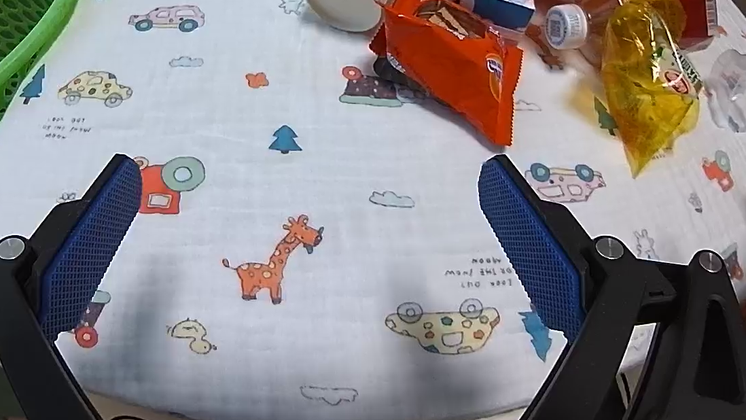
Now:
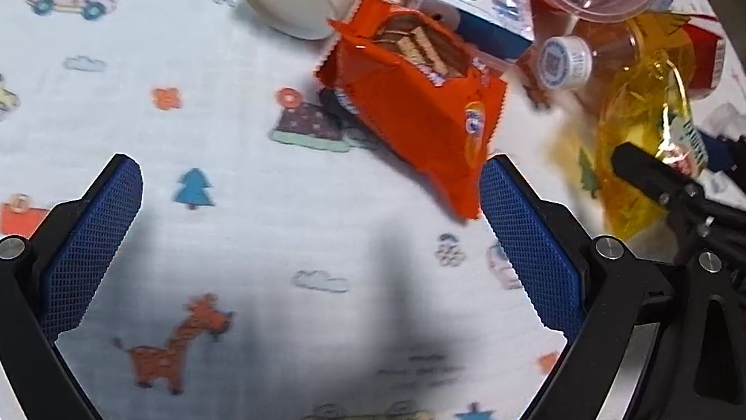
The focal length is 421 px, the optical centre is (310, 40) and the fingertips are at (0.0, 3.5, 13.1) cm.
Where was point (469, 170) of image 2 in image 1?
[497, 103]
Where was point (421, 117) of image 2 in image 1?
[452, 64]
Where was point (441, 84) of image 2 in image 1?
[463, 38]
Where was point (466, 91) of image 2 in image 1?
[485, 45]
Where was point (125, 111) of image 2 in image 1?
[222, 92]
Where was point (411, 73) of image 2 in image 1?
[439, 31]
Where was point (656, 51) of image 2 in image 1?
[638, 1]
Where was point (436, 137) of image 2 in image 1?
[466, 80]
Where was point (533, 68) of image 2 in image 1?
[543, 39]
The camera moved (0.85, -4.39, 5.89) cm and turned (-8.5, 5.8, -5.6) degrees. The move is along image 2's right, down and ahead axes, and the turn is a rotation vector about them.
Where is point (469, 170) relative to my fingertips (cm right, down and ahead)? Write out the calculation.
Match in image 1: (497, 103)
Lens distortion: noticeable, but triangulation still works here
With the camera's turn undone = (497, 103) rotated by (8.5, -5.8, 5.6) degrees = (442, 54)
Shift in y = 54 − 170 = -116 px
Pixels from centre = 54 − 40 = 14 px
Depth = (focal length × move down − pixels from centre × move ahead) ÷ shift = (421 × (-4.39) − 14 × 5.89) ÷ (-116) = (-1848.19 − 82.46) ÷ (-116) = -1930.65 ÷ (-116) = 16.6 cm
Right of the camera ≈ 6.9 cm
Down from the camera ≈ 5.6 cm
Offset = (right, down, depth) − fingertips = (6.9, 5.6, 16.6) − (0.0, 3.5, 13.1) = (6.9, 2.1, 3.5) cm
Is that point where the fingertips would close? no
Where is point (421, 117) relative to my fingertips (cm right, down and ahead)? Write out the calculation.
Match in image 1: (452, 64)
Lens distortion: small
With the camera's turn undone = (452, 64) rotated by (8.5, -5.8, 5.6) degrees = (406, 13)
Shift in y = 13 − 117 = -104 px
Pixels from centre = 13 − 40 = -27 px
Depth = (focal length × move down − pixels from centre × move ahead) ÷ shift = (421 × (-4.39) − (-27) × 5.89) ÷ (-104) = (-1848.19 − (-159.03)) ÷ (-104) = -1689.16 ÷ (-104) = 16.2 cm
Right of the camera ≈ 4.4 cm
Down from the camera ≈ 3.1 cm
Offset = (right, down, depth) − fingertips = (4.4, 3.1, 16.2) − (0.0, 3.5, 13.1) = (4.4, -0.4, 3.1) cm
Is that point where the fingertips would close? no
